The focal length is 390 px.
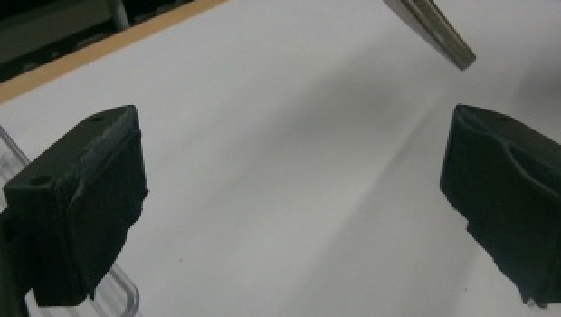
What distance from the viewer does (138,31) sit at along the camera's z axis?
54.7cm

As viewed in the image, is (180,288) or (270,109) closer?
(180,288)

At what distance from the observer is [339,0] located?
0.527 meters

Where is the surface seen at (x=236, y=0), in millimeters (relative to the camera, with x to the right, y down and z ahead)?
(-65, -229, 559)

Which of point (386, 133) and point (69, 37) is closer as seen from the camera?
point (386, 133)

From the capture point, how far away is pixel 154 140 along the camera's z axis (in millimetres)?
313

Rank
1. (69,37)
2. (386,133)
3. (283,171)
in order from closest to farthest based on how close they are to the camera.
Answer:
(283,171)
(386,133)
(69,37)

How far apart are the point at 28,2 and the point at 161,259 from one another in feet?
6.700

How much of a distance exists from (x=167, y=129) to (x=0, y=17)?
6.178 ft

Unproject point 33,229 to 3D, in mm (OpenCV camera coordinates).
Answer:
(-43, 12, 67)

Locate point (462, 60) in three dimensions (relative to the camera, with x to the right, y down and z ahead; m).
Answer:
(0.103, -0.056, 0.224)

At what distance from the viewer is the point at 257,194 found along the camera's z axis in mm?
259

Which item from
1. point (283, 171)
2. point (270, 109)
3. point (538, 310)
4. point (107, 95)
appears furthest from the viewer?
point (107, 95)

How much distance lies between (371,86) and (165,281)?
0.242 metres

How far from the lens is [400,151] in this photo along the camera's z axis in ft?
0.937

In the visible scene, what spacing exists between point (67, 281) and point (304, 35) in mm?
418

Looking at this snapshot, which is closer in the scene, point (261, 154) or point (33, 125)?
point (261, 154)

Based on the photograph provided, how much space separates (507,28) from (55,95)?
0.481m

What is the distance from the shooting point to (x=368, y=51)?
1.336 feet

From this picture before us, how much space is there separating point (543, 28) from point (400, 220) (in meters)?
0.330

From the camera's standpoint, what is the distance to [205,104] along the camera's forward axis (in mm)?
350

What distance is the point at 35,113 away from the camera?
0.356 metres

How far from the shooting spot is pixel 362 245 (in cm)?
22.5
